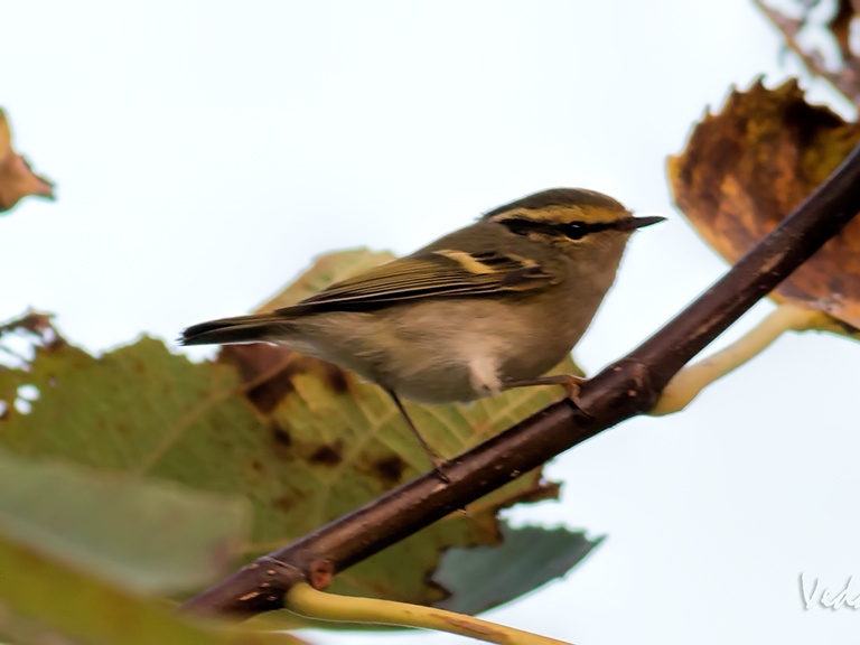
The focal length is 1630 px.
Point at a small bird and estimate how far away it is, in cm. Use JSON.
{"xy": [463, 306], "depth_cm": 29.9}
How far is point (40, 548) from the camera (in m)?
0.14
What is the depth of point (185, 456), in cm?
24.7
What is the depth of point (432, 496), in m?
0.22
